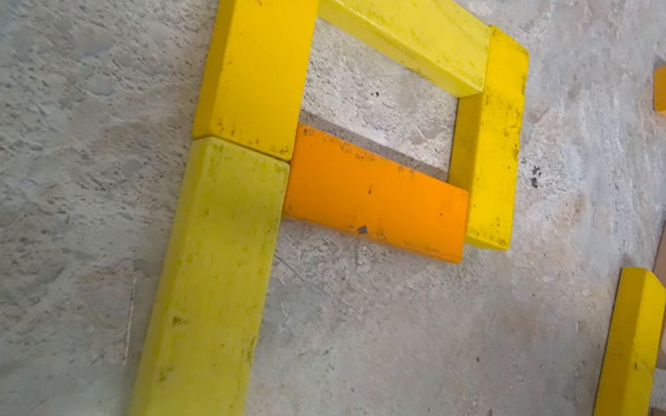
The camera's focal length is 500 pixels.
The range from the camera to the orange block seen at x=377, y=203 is seventeen centimetres.
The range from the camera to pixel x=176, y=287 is thirteen centimetres.
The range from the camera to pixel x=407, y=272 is twenty centimetres.
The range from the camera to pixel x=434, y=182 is nineteen centimetres.
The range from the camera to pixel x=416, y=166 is twenty-one centimetres.
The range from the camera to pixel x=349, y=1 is seventeen centimetres.
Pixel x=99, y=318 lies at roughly thirteen centimetres from the camera.
